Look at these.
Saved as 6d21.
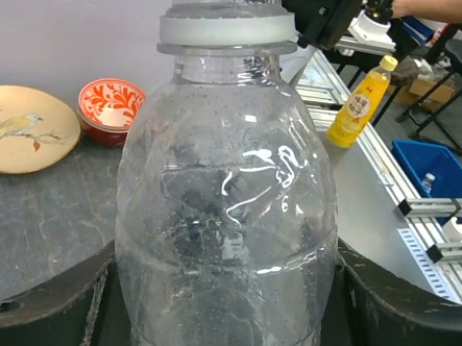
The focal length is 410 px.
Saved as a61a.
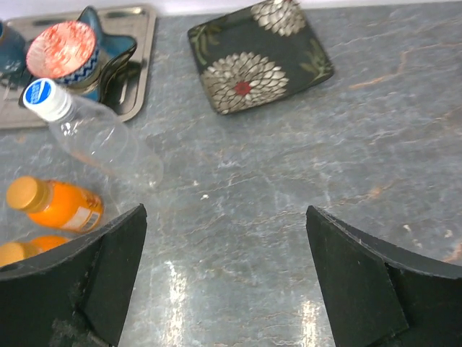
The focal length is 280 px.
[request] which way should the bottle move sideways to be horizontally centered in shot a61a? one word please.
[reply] Right
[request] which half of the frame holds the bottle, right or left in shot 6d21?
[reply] Right
